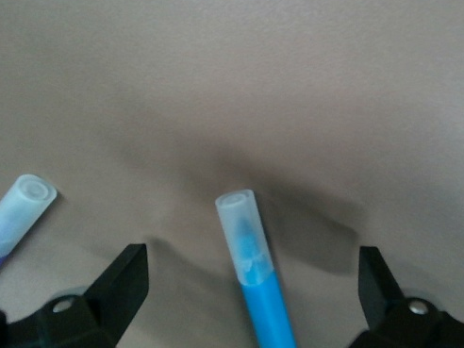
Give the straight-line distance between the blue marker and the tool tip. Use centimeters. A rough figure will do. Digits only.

2

